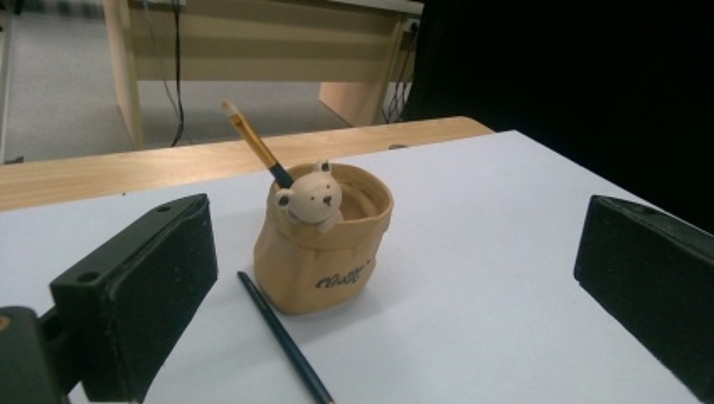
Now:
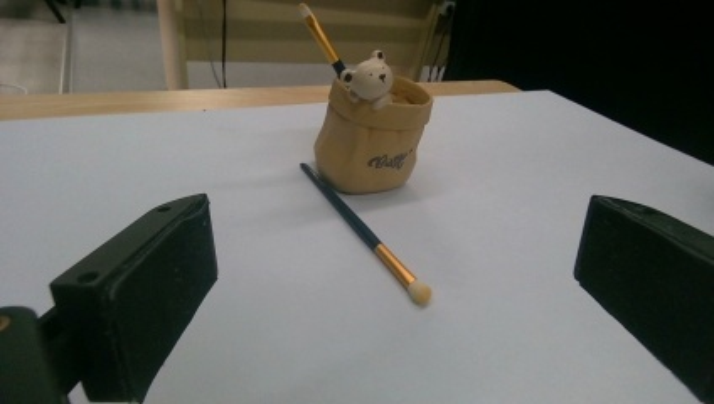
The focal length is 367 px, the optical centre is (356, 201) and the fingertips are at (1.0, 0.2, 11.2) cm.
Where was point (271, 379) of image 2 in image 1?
out of view
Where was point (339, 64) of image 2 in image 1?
[277, 168]
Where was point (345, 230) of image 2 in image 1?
[288, 377]
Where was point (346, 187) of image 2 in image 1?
[290, 309]
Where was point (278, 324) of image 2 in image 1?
out of view
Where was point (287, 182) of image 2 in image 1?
[222, 303]
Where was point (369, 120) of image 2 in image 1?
[315, 242]
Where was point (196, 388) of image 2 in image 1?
out of view
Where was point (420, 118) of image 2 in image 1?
[377, 230]
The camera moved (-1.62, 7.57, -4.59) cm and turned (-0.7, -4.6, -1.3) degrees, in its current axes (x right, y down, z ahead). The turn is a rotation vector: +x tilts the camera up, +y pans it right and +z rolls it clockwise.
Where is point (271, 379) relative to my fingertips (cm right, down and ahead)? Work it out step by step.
Same point in image 1: out of view, so can't triangulate
Estimated depth ~ 16.4 cm
Right of the camera = (x - centre x) * depth / focal length = (271 - 356) * 16.4 / 367 = -3.8 cm
Down from the camera = (y - centre y) * depth / focal length = (379 - 201) * 16.4 / 367 = 8.0 cm
From the fingertips = (right, down, depth) - fingertips = (-3.8, 8.0, 16.4) - (1.0, 0.2, 11.2) = (-4.8, 7.8, 5.2) cm
Between the fingers? no
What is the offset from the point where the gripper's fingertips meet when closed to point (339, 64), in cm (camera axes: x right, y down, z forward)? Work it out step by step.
Same point in image 1: (277, 168)
Lens distortion: small
Without the rotation = (277, 168) rotated by (0.7, 4.6, 1.3) degrees = (308, 163)
Shift in y = 163 - 64 = 99 px
Pixels from centre = 163 - 201 = -38 px
Depth = (focal length * move down - pixels from centre * move ahead) / shift = (367 * 7.57 - (-38) * (-4.59)) / 99 = (2778.19 - 174.42) / 99 = 2603.77 / 99 = 26.3 cm
Right of the camera = (x - centre x) * depth / focal length = (339 - 356) * 26.3 / 367 = -1.2 cm
Down from the camera = (y - centre y) * depth / focal length = (64 - 201) * 26.3 / 367 = -9.8 cm
From the fingertips = (right, down, depth) - fingertips = (-1.2, -9.8, 26.3) - (1.0, 0.2, 11.2) = (-2.2, -10.0, 15.1) cm
Between the fingers? no
